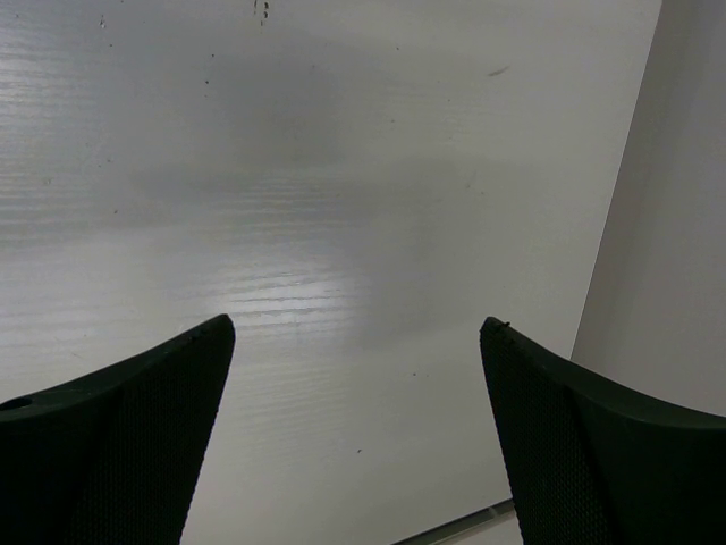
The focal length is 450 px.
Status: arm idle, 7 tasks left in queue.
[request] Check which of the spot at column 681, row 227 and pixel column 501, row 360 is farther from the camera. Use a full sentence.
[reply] Out of the spot at column 681, row 227 and pixel column 501, row 360, the one further from the camera is the spot at column 681, row 227.
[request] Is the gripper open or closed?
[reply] The gripper is open, with a wide gap between its two dark fingers.
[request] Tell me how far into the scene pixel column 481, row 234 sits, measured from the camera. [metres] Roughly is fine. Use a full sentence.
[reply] The z-distance from the camera to pixel column 481, row 234 is 0.26 metres.
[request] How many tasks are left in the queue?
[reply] 7 tasks.
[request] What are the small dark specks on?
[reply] The pale, shiny surface.
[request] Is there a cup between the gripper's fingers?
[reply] No, there isn't.
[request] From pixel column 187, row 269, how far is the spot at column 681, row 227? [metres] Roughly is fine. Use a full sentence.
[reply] The real-world distance between pixel column 187, row 269 and the spot at column 681, row 227 is approximately 0.30 metres.
